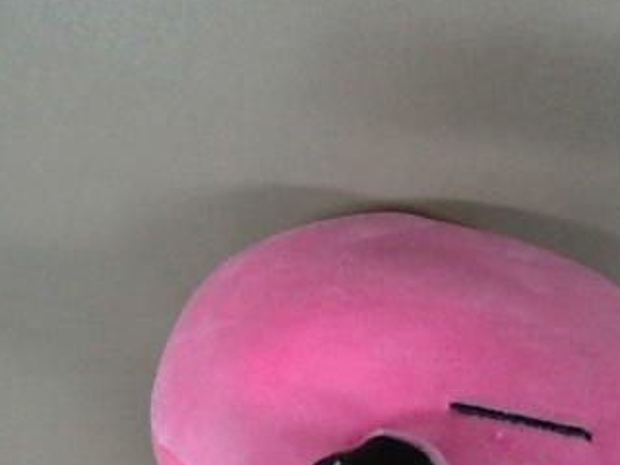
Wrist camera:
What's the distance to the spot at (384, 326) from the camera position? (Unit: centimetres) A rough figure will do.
I'd estimate 18 centimeters.
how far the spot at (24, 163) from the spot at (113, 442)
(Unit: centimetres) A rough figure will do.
About 12 centimeters, straight-line.
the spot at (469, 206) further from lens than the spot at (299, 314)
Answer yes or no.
yes
